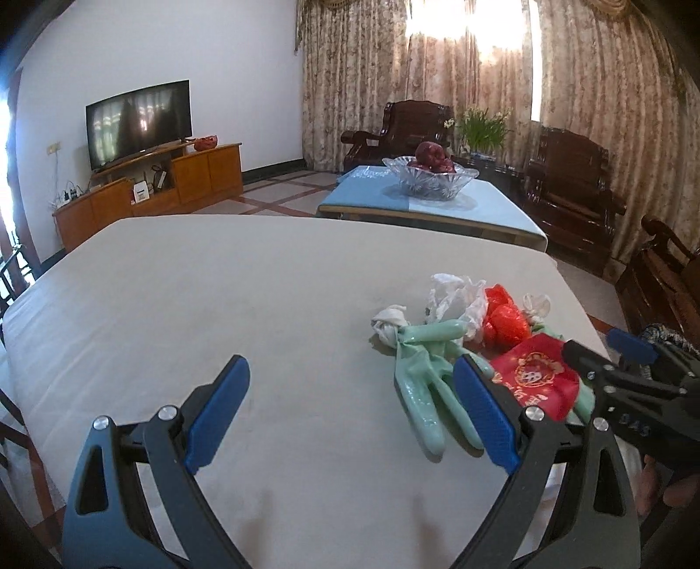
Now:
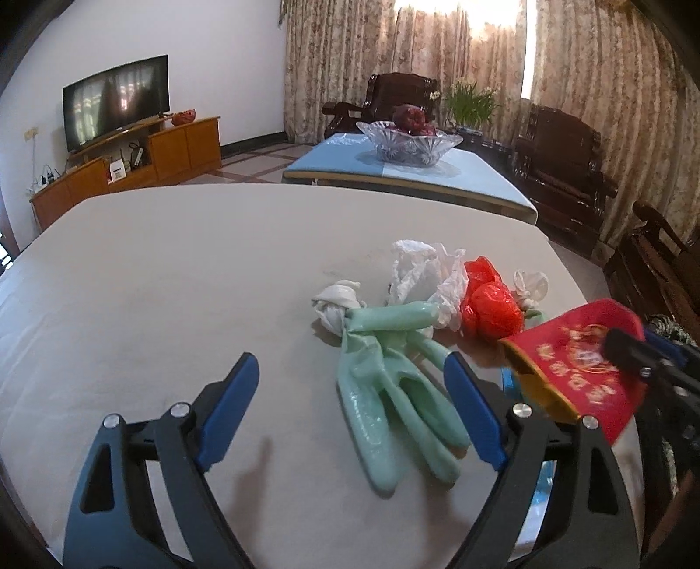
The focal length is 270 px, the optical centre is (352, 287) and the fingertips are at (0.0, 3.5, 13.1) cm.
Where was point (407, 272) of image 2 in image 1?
[443, 299]
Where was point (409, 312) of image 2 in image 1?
[446, 327]
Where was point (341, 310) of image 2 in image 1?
[395, 327]
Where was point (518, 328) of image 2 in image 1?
[526, 338]
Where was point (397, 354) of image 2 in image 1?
[439, 358]
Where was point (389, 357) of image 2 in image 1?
[433, 360]
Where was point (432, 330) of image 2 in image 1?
[462, 341]
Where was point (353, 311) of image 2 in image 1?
[404, 328]
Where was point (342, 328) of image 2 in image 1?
[396, 341]
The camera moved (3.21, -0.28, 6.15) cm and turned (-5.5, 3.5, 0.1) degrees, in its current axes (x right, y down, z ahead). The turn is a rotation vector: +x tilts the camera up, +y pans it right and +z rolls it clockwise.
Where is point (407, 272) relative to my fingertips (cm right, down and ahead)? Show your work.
Same point in image 1: (443, 299)
Lens distortion: too large to triangulate
Depth by eye ≈ 19.6 cm
Right of the camera = (x − centre x) × depth / focal length = (407 − 352) × 19.6 / 270 = 4.0 cm
Down from the camera = (y − centre y) × depth / focal length = (272 − 287) × 19.6 / 270 = -1.1 cm
Offset = (right, down, depth) − fingertips = (4.0, -1.1, 19.6) − (0.0, 3.5, 13.1) = (4.0, -4.6, 6.5) cm
Between the fingers? no
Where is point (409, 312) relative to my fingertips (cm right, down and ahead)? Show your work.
Same point in image 1: (446, 327)
Lens distortion: too large to triangulate
Depth by eye ≈ 16.3 cm
Right of the camera = (x − centre x) × depth / focal length = (409 − 352) × 16.3 / 270 = 3.4 cm
Down from the camera = (y − centre y) × depth / focal length = (312 − 287) × 16.3 / 270 = 1.5 cm
Offset = (right, down, depth) − fingertips = (3.4, 1.5, 16.3) − (0.0, 3.5, 13.1) = (3.4, -2.0, 3.2) cm
Between the fingers? no
